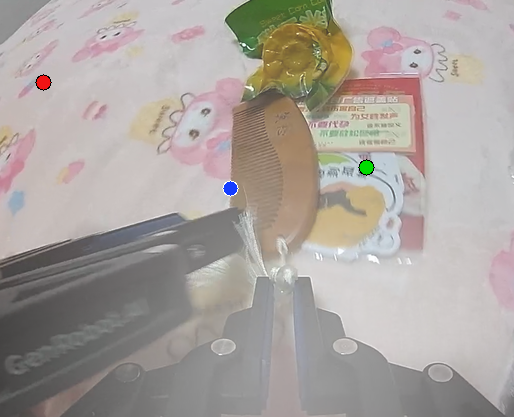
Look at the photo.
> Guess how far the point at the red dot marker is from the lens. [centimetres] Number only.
27.3
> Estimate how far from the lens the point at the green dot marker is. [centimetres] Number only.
15.9
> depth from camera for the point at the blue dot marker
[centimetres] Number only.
17.3
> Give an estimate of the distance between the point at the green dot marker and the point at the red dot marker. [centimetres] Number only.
34.7
